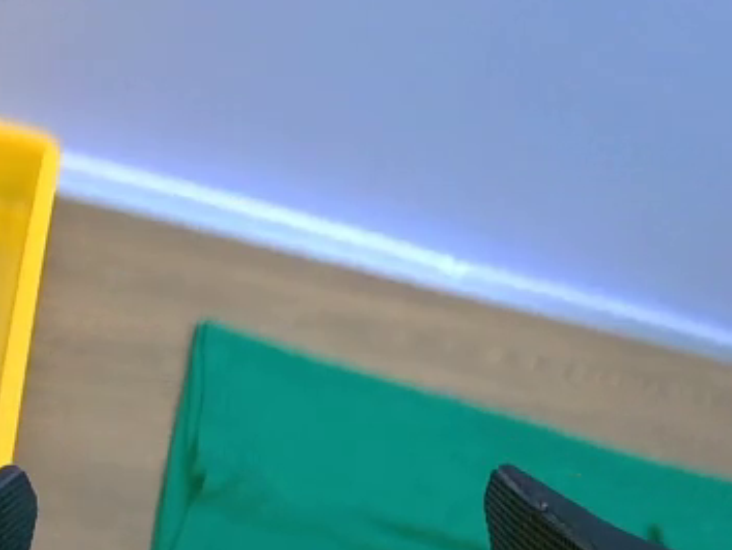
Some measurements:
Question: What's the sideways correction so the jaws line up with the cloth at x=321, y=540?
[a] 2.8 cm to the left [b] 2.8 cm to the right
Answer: [b]

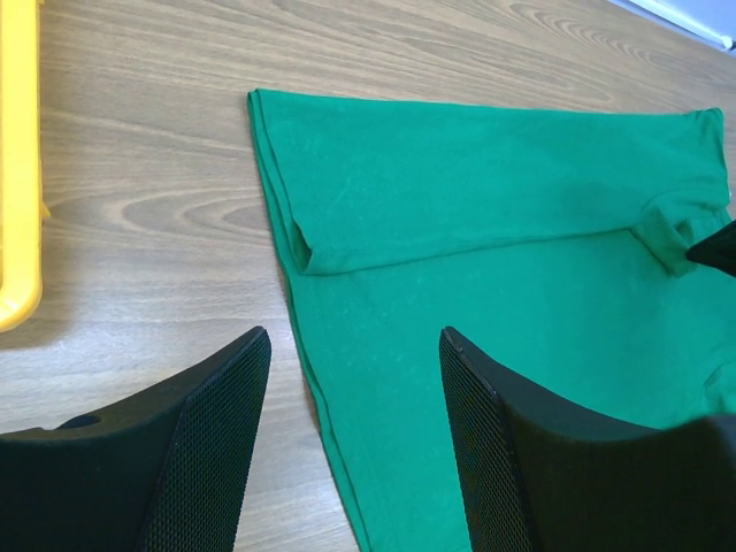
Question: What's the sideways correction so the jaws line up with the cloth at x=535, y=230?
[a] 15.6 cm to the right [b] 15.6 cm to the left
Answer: [a]

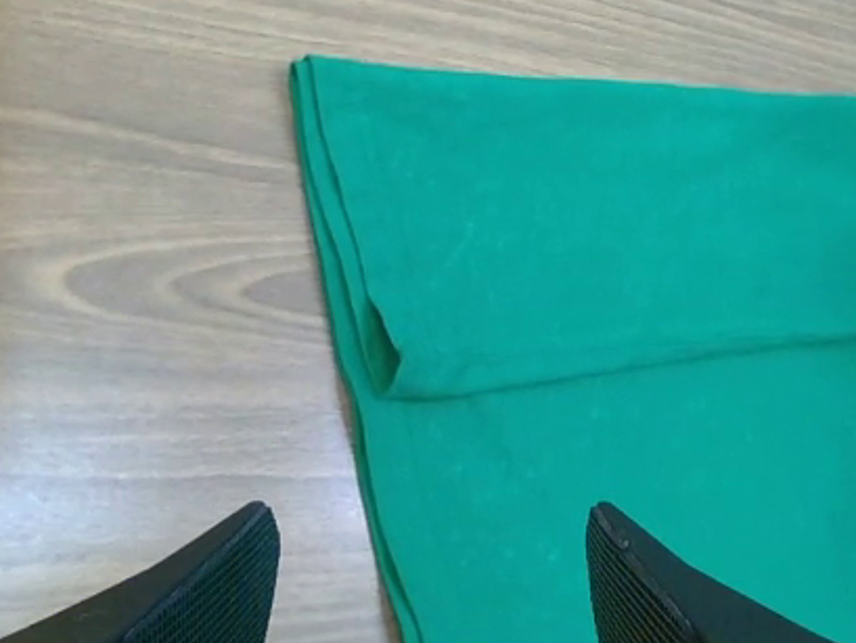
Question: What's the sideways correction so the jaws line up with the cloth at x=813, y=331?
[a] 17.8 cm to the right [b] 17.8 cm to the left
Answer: [a]

